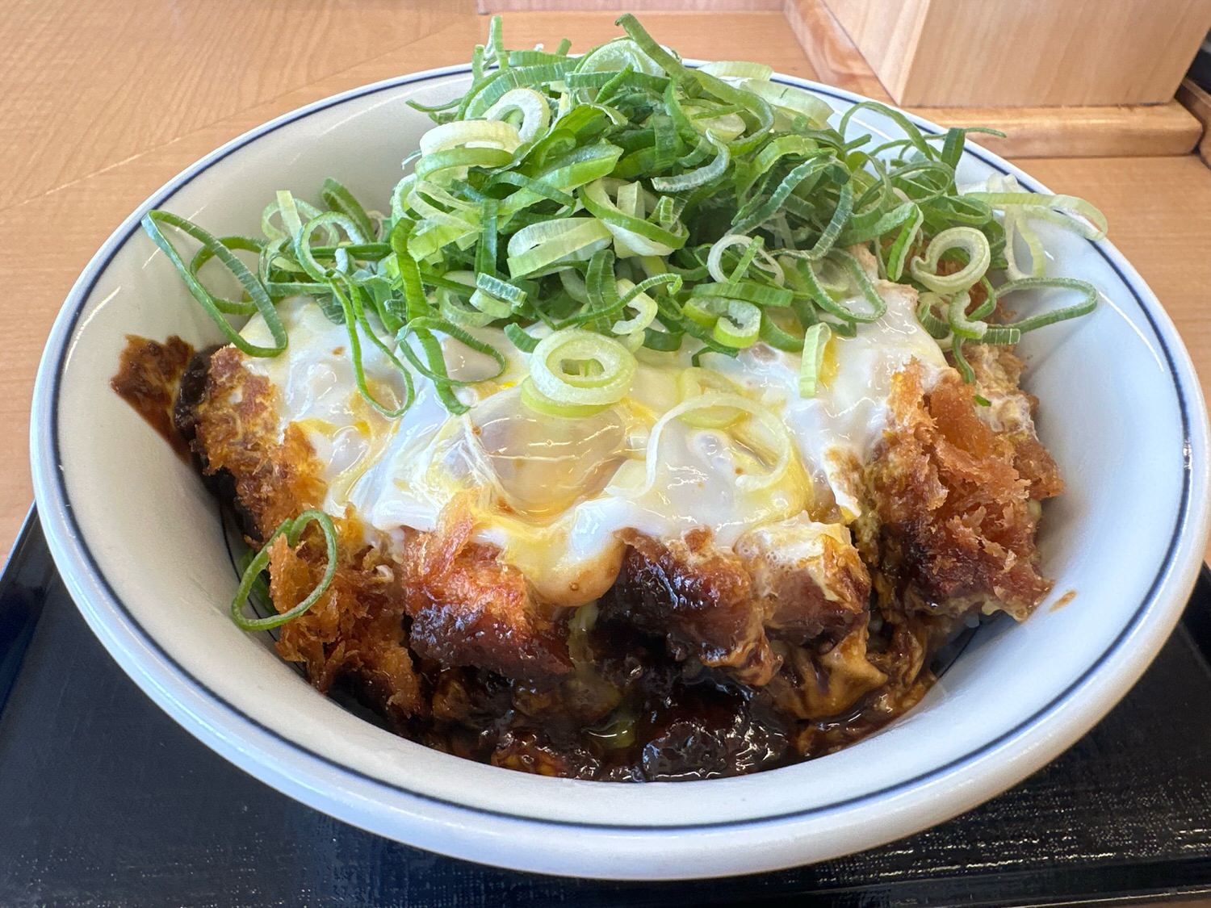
Lengthwise, the green onion pile located at (637, 225) comes in at around 0.143 metres.
Measured point to point, the cooked egg located at (597, 452) and the green onion pile located at (637, 225) are 0.034 metres apart.
